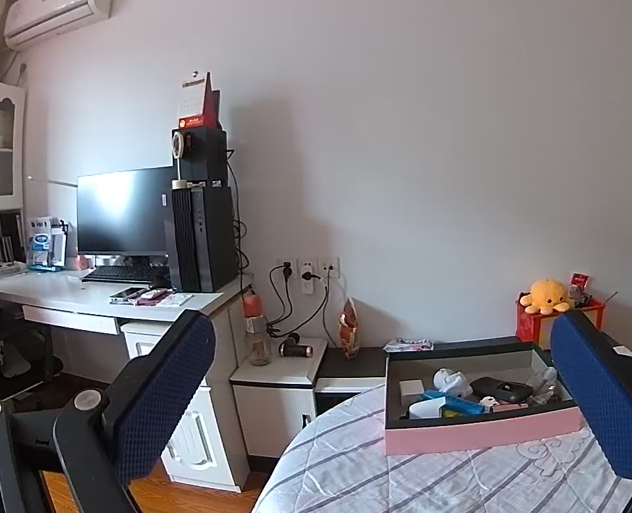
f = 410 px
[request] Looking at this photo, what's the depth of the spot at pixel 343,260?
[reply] The spot at pixel 343,260 sits about 164 cm away.
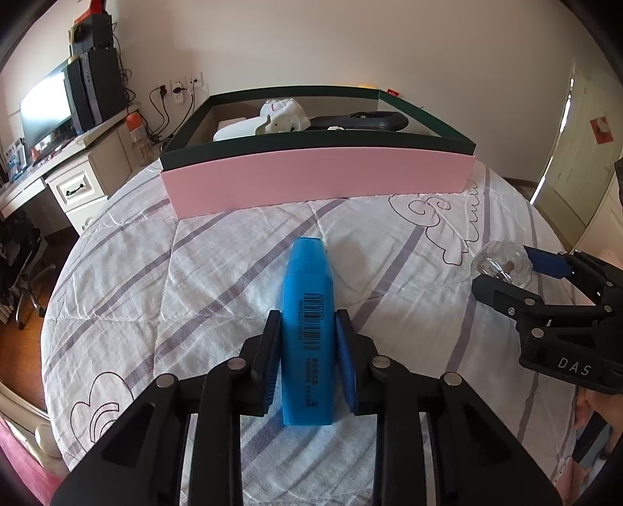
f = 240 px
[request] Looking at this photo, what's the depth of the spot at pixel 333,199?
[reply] The spot at pixel 333,199 sits about 19 cm away.
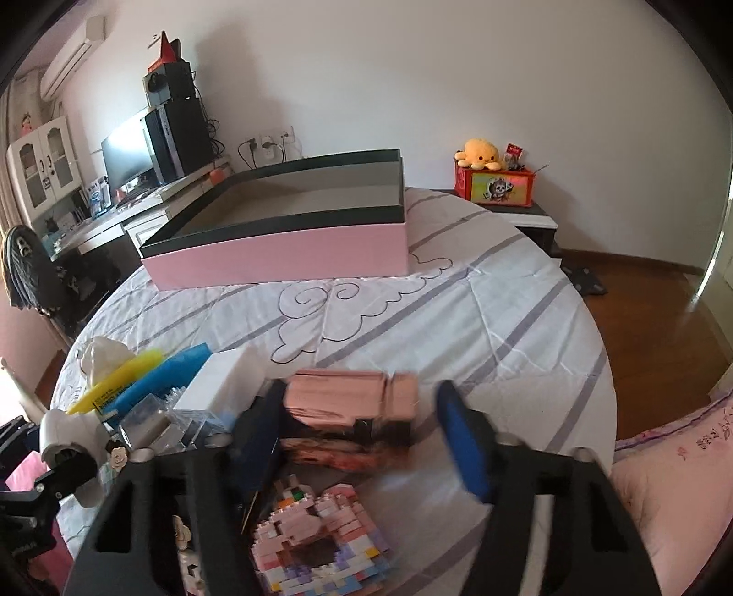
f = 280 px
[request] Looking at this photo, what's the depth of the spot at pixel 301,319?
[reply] The spot at pixel 301,319 sits about 20 cm away.
